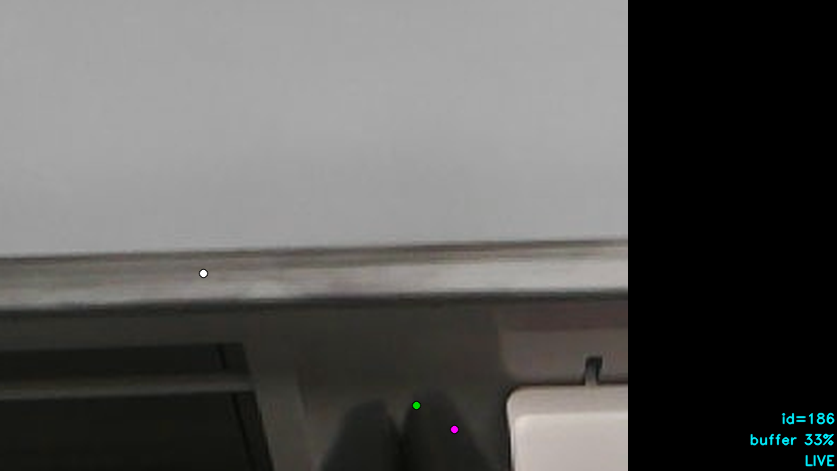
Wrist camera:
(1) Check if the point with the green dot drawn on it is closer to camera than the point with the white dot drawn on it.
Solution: yes
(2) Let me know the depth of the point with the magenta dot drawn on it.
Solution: 10.2 centimeters
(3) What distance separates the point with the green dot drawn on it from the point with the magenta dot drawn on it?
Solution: 0.9 centimeters
